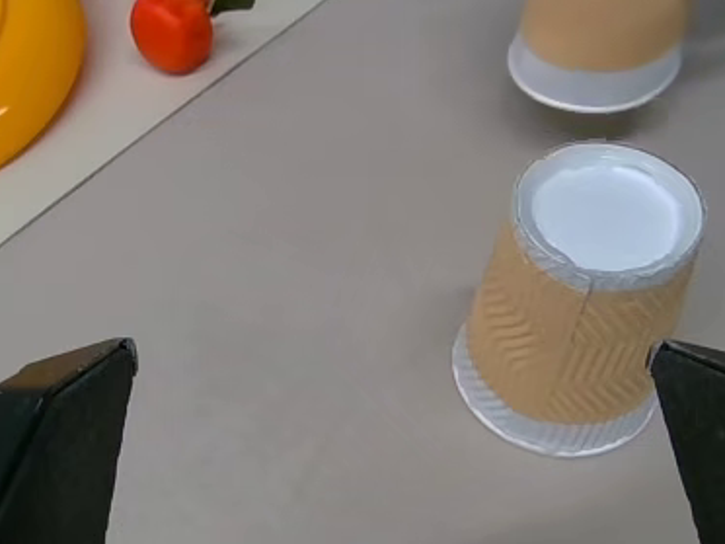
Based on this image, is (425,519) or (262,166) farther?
(262,166)

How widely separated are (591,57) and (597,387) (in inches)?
5.78

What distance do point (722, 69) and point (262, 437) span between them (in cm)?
28.2

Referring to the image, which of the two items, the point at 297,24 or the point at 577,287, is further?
the point at 297,24

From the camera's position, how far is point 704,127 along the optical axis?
0.353 meters

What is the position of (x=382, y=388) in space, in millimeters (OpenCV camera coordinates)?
(7, 42, 273)

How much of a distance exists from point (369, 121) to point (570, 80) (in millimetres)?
93

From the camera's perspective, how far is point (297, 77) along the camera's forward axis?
1.267 ft

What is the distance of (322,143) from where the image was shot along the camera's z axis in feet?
1.166

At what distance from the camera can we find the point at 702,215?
0.696 ft

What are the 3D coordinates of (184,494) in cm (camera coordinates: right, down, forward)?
(-6.0, 7.4, 24.8)

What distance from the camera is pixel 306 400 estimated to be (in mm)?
271

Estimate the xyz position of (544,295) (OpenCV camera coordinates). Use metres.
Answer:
(0.050, 0.007, 0.213)

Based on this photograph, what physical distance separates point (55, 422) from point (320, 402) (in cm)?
20.1

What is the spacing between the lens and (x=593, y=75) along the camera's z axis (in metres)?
0.317

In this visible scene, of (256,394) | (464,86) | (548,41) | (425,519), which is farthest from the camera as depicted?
(464,86)

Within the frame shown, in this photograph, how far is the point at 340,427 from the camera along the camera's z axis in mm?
263

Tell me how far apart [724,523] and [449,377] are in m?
0.190

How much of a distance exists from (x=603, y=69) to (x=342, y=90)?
0.407ft

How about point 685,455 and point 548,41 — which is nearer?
point 685,455

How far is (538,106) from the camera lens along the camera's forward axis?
367 millimetres

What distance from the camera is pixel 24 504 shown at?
6.4 cm

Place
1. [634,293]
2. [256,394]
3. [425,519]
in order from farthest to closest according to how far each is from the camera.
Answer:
[256,394], [425,519], [634,293]
